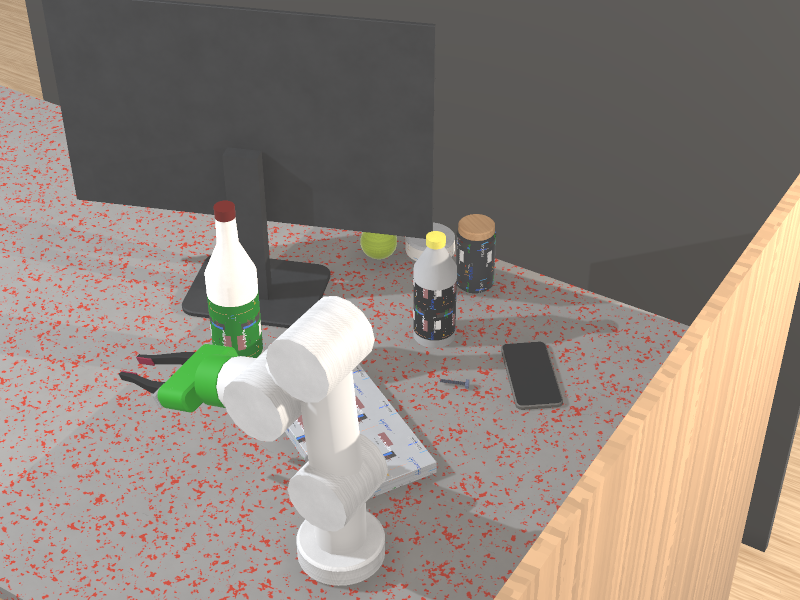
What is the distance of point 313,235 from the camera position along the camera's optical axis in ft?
7.783

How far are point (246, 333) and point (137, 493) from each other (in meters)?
0.289

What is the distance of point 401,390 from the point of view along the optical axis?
2046 mm

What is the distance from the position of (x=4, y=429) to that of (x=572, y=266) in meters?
1.112

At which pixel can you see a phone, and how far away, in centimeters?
(531, 375), 206.0 centimeters

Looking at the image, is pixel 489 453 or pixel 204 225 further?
pixel 204 225

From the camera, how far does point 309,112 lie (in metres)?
2.006

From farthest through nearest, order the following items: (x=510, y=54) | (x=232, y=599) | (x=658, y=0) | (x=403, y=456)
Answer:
(x=510, y=54), (x=658, y=0), (x=403, y=456), (x=232, y=599)

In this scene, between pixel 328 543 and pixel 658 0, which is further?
pixel 658 0

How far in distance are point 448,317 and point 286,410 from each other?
555 millimetres

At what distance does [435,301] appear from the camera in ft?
6.788

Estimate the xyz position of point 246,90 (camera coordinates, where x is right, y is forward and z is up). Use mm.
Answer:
(-229, 2004, 312)

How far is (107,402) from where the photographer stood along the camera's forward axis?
2.026 meters

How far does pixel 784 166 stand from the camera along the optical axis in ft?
7.245

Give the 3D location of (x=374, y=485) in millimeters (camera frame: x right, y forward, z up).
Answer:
(-32, 1695, -234)

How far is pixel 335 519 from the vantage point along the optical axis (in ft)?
5.471

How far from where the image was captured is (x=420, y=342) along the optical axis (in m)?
2.130

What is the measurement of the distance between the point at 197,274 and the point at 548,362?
61.5 centimetres

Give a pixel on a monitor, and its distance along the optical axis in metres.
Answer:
(250,123), 2.038 metres
